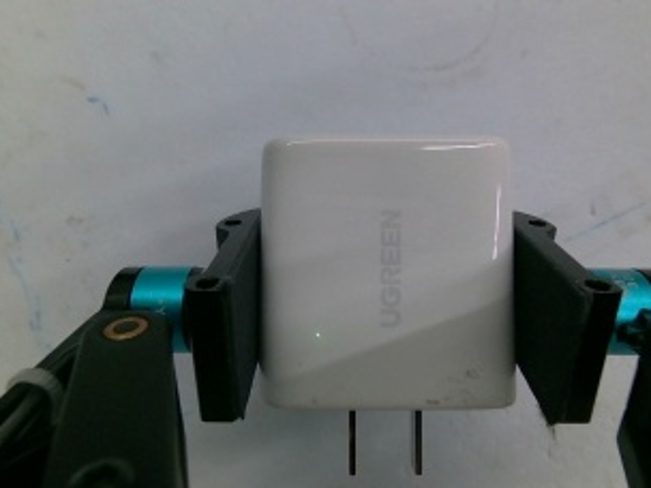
The spot at pixel <570, 469> — depth (centimeters)? Tell me briefly. Answer: 12 cm, roughly.
Measure how far the spot at pixel <219, 174> and the spot at pixel <564, 215> are from each other. [centimeters] Tell me briefly. Answer: About 10 cm apart.
Along the viewing direction, how far away is the spot at pixel <564, 215> (centimeters)? Tell me briefly. Answer: 13 cm.
Let me know the depth of the spot at pixel <294, 420>. [centimeters] Tell me briefly. Answer: I'd estimate 12 cm.
